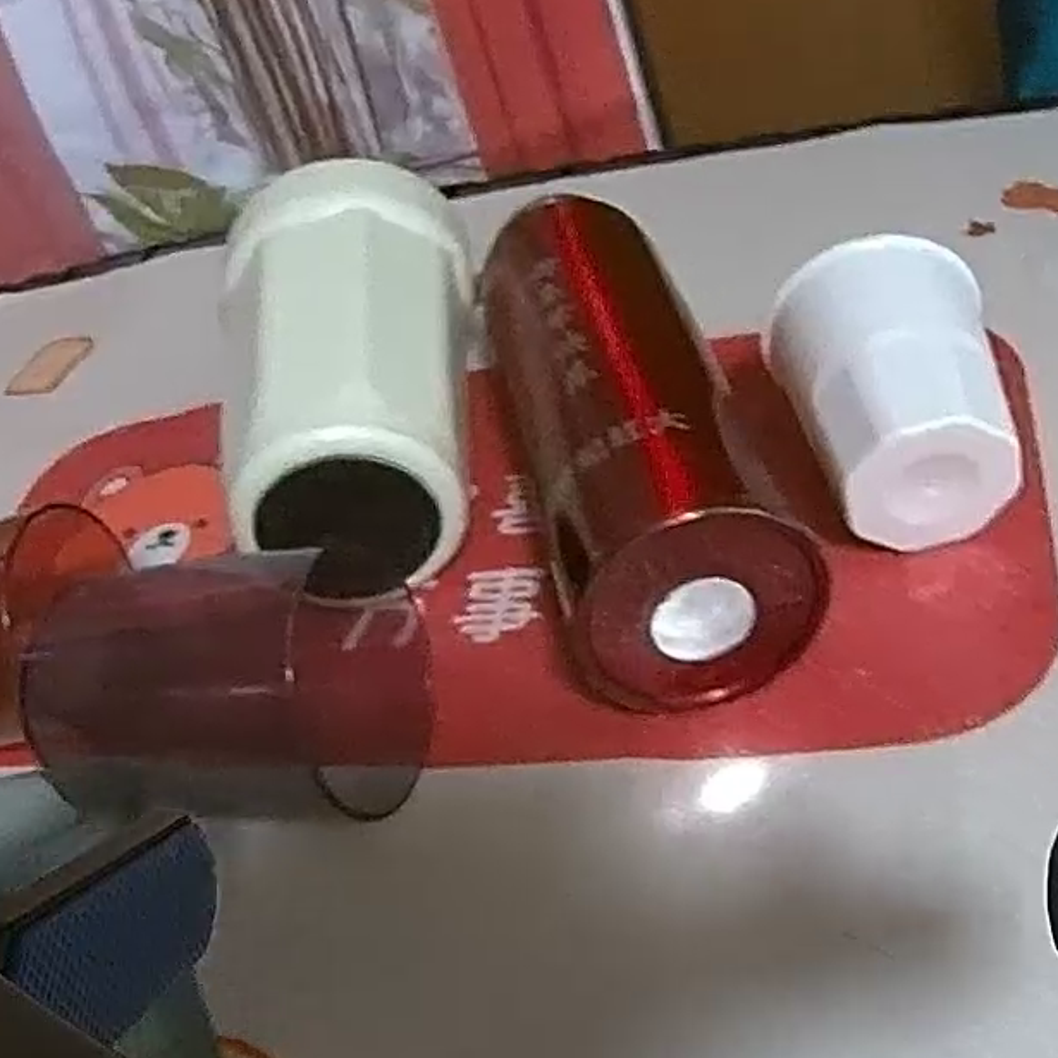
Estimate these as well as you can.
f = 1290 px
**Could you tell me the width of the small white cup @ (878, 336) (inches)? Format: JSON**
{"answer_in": 2}

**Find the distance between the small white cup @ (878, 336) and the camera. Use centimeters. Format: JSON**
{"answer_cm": 33}

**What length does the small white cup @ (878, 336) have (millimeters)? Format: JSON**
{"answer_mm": 86}

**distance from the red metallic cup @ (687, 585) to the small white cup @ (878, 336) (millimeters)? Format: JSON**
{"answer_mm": 87}

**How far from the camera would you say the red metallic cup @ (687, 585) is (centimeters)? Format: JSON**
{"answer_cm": 30}

